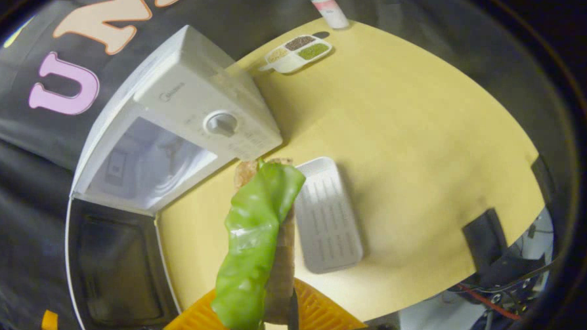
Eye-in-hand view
What's the camera depth reading for the desk at (417,135)? Measure in m. Just the number.
Answer: 0.27
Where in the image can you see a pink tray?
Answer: not visible
Find any food. Give the pixel, then the depth in m.
Answer: (253,239), 0.09 metres
What's the range from the camera to the microwave oven at (181,122)? Measure in m. Just the number.
Answer: 0.24
Taking the white tray at (329,214) as the closer one, how much farther is pixel (179,168)? Measure in m. Just the number.
Answer: 0.13
